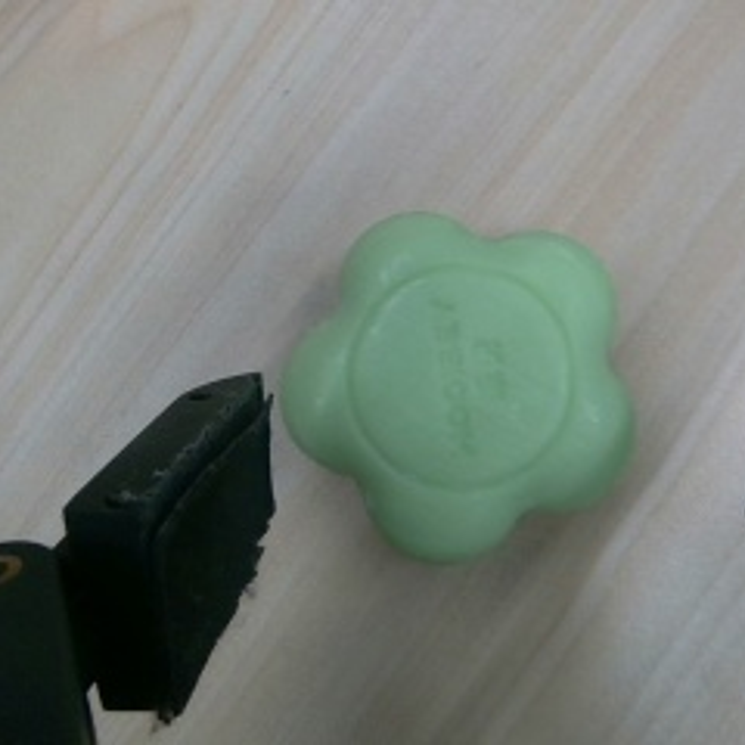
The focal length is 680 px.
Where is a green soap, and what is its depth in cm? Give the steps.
Location: (454, 398)
Edges: (284, 388), (622, 388)
Apparent size = 622 - 284 = 338 px
True size ≈ 6.0 cm
Distance = focal length · true size / apparent size = 680 · 6.0 / 338 = 12.1 cm
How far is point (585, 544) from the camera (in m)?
0.15
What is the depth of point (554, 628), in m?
0.15
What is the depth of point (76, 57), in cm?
16.1
